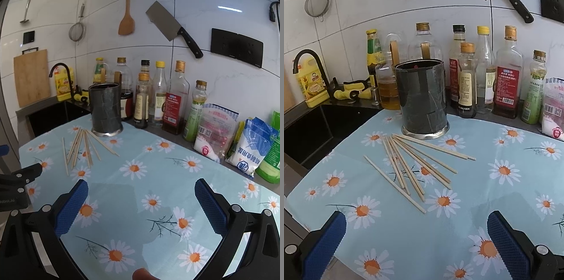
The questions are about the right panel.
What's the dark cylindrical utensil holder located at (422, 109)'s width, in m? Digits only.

0.098

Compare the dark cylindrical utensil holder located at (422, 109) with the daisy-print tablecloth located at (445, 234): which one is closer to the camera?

daisy-print tablecloth

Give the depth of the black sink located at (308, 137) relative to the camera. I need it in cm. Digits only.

70.4

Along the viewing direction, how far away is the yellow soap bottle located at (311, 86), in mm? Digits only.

652

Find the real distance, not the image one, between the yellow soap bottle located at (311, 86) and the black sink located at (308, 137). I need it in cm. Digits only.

24.3

